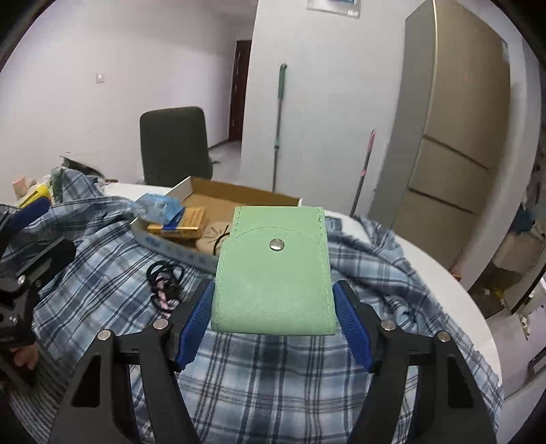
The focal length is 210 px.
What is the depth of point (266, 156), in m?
1.359
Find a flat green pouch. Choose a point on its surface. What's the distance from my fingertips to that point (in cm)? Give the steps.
Where the fingertips would meet: pixel (273, 286), depth ≈ 12.9 cm
Flat green pouch: pixel (273, 270), depth ≈ 12.4 cm
Forward = object depth - fingertip depth = 12.4 - 12.9 = -0.5 cm
Right of the fingertips ≈ 0.0 cm
Down from the fingertips ≈ -1.1 cm
Distance = √(forward² + right² + down²) = √((-0.5)² + 0.0² + (-1.1)²) = 1.2 cm
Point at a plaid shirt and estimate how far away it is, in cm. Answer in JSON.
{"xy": [306, 386], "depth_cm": 16.1}
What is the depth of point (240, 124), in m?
3.715
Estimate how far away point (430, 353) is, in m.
0.054
